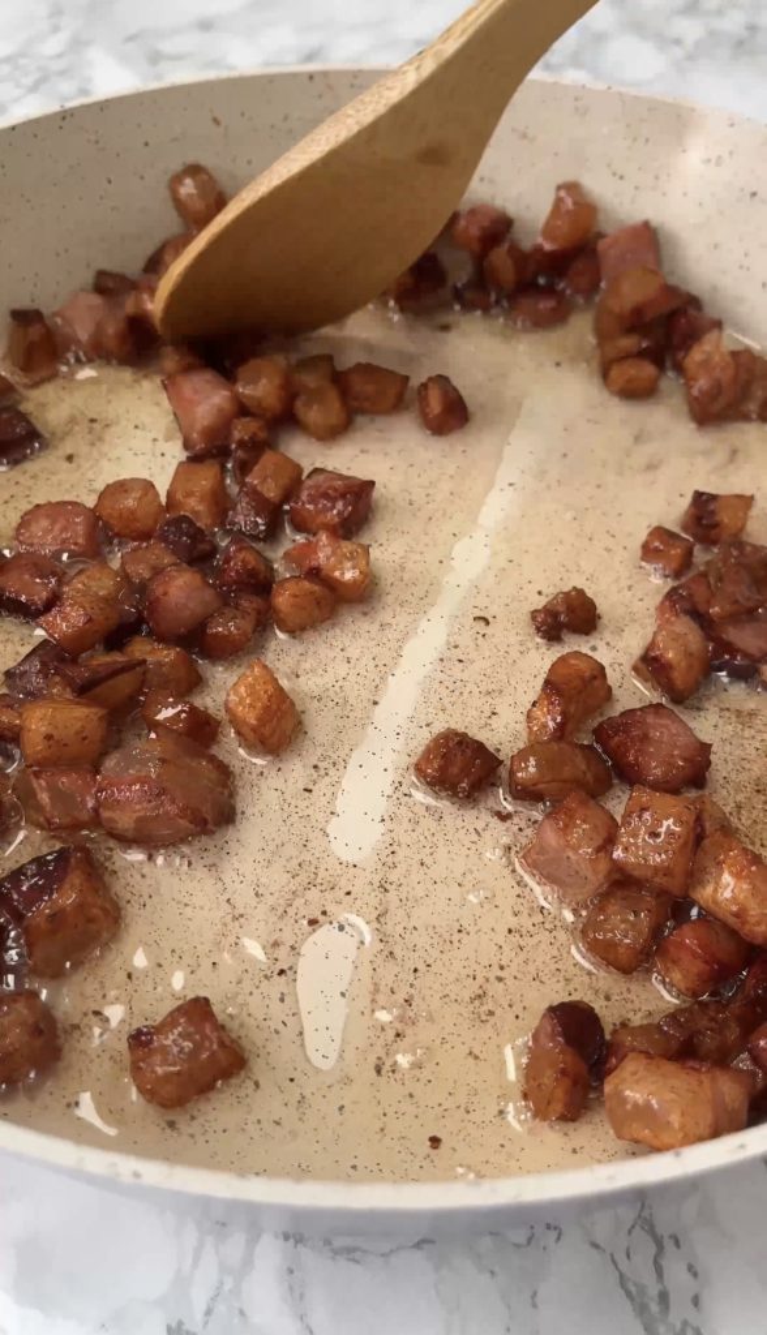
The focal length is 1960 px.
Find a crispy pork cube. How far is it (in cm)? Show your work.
Location: (673, 1102)
Edge pixels: (604, 1100), (748, 1103)
Apparent size = sqrt((748 - 604)^2 + (1103 - 1100)^2) = 144 px
True size ≈ 2.2 cm
Distance = focal length * true size / apparent size = 1960 * 2.2 / 144 = 29.9 cm
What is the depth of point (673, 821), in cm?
34.0
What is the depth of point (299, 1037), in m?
0.328
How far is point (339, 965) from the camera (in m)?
0.337
